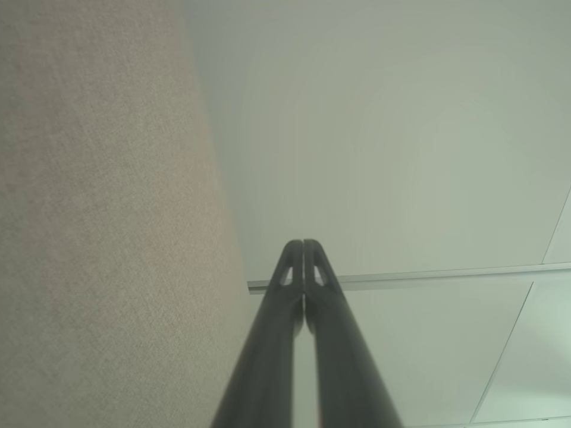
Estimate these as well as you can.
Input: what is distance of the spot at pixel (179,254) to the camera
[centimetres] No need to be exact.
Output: About 27 centimetres.
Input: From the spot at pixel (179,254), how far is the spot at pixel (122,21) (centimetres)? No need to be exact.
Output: About 19 centimetres.
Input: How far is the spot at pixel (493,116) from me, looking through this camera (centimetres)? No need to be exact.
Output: About 55 centimetres.
